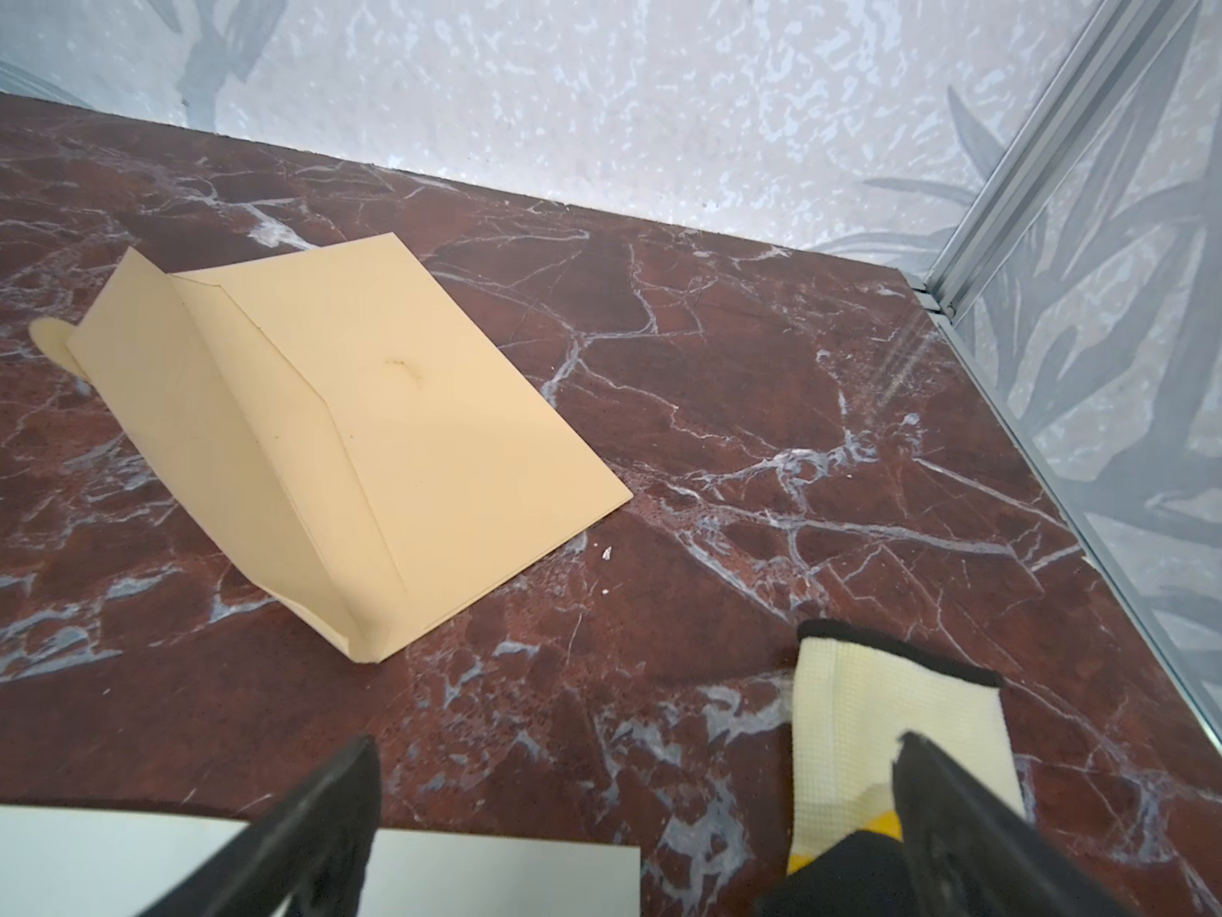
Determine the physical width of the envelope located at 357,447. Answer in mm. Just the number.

154

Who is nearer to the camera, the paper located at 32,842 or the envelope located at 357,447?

paper

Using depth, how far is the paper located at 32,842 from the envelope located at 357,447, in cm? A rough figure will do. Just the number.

13

